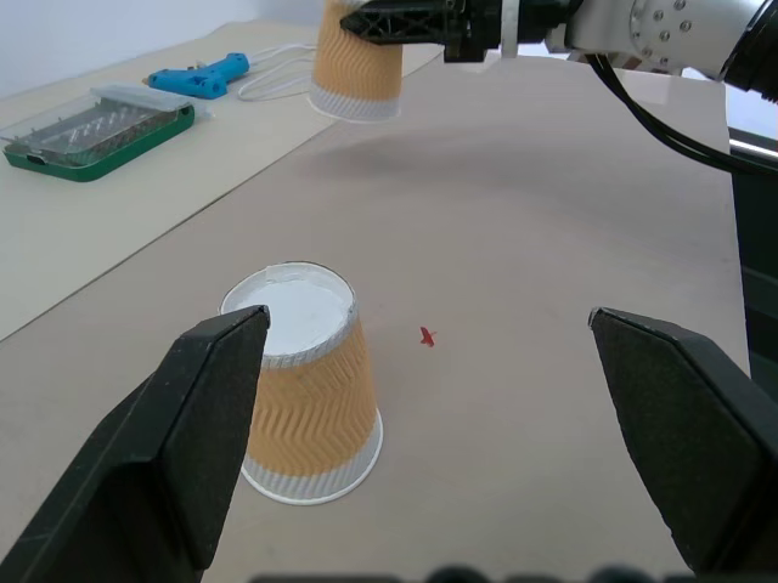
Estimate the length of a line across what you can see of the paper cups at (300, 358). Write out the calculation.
True size ≈ 10.2 cm
Edge pixels: (287, 262), (320, 503)
Apparent size = √((320 - 287)² + (503 - 262)²) = 243 px
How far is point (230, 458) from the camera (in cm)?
8.0
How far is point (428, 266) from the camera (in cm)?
31.9
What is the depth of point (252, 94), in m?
0.574
